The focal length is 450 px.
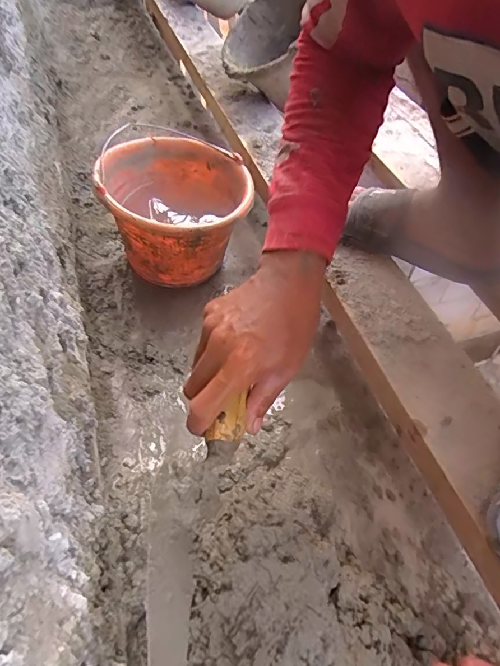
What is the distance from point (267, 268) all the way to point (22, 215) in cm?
23.7

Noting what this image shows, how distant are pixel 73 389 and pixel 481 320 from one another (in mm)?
2440

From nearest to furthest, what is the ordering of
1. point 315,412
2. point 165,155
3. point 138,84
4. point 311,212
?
point 311,212, point 315,412, point 165,155, point 138,84

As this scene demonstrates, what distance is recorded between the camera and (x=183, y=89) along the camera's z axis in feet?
4.004

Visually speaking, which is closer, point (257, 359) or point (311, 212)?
point (257, 359)

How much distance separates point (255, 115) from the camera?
2.645 feet

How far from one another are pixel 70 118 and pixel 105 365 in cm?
71.0

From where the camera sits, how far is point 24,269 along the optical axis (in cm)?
35.2

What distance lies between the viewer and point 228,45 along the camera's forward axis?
0.822 metres

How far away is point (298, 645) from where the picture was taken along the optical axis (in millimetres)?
368

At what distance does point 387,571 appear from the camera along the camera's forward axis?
492 mm

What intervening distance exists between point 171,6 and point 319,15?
0.980 metres

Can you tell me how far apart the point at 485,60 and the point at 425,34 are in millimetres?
37

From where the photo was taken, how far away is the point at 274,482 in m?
0.499

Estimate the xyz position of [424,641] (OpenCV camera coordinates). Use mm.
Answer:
(168, 298, 430)

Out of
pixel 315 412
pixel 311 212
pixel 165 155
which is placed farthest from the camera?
pixel 165 155

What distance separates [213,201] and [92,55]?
85.6 centimetres

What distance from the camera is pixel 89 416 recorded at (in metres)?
0.411

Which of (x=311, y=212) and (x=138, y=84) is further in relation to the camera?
(x=138, y=84)

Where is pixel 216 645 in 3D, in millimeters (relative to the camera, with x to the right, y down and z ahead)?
(-27, 257, 366)

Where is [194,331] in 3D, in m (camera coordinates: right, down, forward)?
(-0.084, -0.002, 0.675)

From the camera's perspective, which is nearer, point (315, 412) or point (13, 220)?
point (13, 220)

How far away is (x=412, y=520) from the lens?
1.756ft
